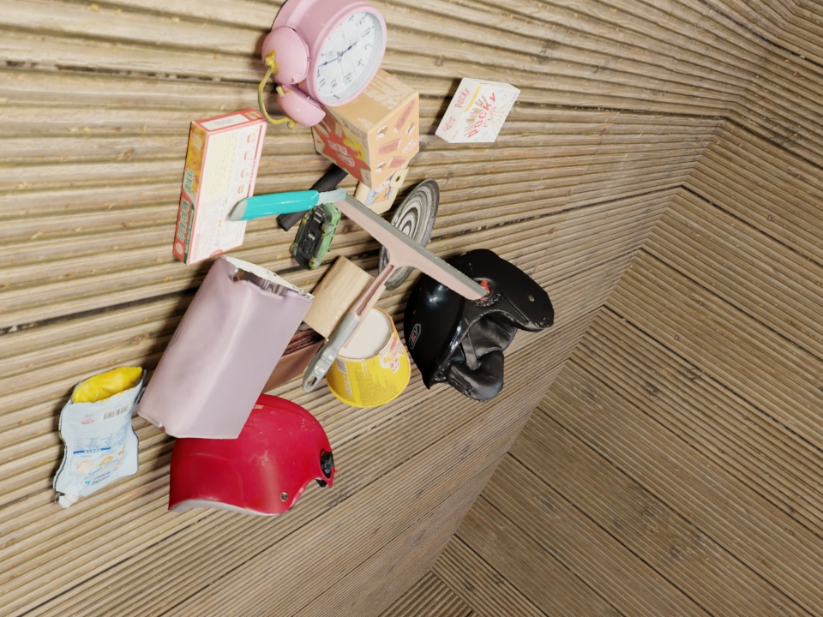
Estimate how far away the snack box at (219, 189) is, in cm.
78.9
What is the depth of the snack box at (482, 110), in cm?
110.0
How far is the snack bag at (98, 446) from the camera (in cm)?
89.0
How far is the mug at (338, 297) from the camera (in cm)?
111.4
